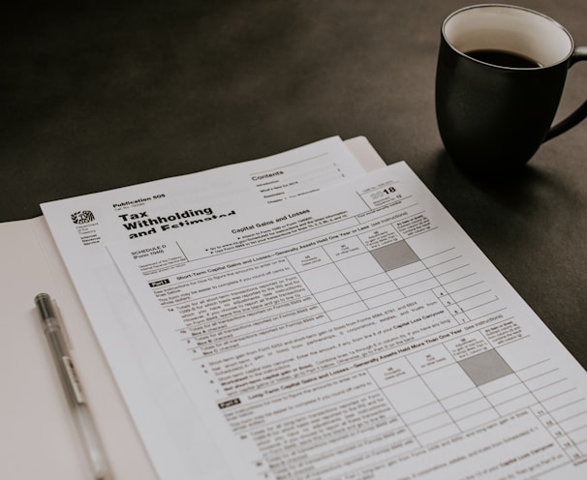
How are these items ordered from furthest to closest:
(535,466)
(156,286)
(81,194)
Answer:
(81,194)
(156,286)
(535,466)

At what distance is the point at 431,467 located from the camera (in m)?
0.53

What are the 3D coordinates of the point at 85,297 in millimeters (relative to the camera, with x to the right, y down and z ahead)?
(-162, 45, 632)

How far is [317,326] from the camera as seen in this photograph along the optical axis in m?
0.62

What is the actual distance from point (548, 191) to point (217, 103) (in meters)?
0.35

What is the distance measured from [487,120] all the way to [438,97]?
0.06 meters

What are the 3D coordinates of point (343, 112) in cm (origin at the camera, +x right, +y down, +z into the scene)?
(5, -14, 86)

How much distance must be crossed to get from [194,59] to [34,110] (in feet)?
0.62

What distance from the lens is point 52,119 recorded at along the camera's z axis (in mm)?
840

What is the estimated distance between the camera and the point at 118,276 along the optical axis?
65cm

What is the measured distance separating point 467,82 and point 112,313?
0.36 meters

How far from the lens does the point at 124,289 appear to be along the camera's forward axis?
0.64 m

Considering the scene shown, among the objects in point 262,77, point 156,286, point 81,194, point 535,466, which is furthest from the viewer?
point 262,77

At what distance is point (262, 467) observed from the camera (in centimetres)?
52

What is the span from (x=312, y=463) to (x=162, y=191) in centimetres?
32

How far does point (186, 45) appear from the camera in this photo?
94 centimetres

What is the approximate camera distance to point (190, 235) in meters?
0.69

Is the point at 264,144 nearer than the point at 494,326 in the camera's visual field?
No

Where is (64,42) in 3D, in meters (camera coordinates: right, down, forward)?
(-0.26, -0.23, 0.93)

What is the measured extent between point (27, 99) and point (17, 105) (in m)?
0.01

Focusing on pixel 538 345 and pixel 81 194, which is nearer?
pixel 538 345

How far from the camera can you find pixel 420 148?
82 cm

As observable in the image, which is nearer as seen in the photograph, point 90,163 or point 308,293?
point 308,293
